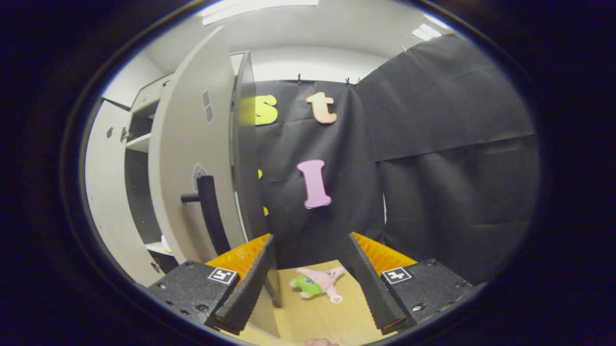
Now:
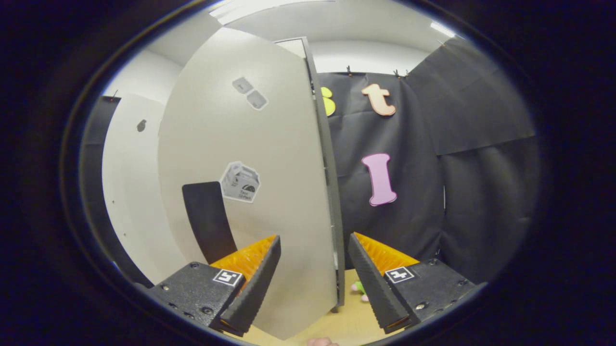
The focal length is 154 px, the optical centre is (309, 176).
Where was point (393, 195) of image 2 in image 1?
[328, 199]
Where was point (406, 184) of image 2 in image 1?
[342, 188]
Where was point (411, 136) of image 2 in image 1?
[349, 143]
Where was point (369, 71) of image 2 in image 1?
[319, 79]
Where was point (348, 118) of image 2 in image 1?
[288, 125]
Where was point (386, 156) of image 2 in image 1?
[321, 162]
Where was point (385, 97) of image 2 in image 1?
[328, 105]
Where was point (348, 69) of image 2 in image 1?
[299, 77]
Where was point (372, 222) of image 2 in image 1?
[308, 224]
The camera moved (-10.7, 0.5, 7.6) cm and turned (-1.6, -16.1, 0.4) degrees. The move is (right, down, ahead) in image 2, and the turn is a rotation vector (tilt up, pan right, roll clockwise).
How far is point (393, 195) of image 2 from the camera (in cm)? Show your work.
Match in image 1: (328, 199)
Lens distortion: too large to triangulate
Depth by eye ≈ 74.4 cm
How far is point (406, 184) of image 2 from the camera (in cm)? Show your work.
Match in image 1: (342, 188)
Lens distortion: too large to triangulate
Depth by eye ≈ 76.2 cm
